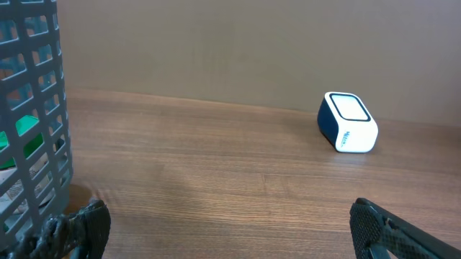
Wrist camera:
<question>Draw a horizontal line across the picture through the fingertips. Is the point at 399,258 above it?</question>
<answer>No.</answer>
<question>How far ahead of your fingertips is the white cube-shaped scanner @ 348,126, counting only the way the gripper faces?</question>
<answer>Counting only the direction the gripper points, the white cube-shaped scanner @ 348,126 is ahead of the jaw tips by 34 centimetres.</answer>
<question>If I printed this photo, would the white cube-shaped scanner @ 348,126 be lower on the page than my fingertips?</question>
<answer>No.</answer>
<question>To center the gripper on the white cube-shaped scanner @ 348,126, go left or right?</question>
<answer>The side of the gripper that the white cube-shaped scanner @ 348,126 is on is the right.</answer>
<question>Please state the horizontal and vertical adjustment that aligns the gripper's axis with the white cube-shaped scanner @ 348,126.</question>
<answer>In gripper coordinates, pointing the fingers straight at the white cube-shaped scanner @ 348,126 calls for a shift of 23 centimetres right and 12 centimetres down.</answer>
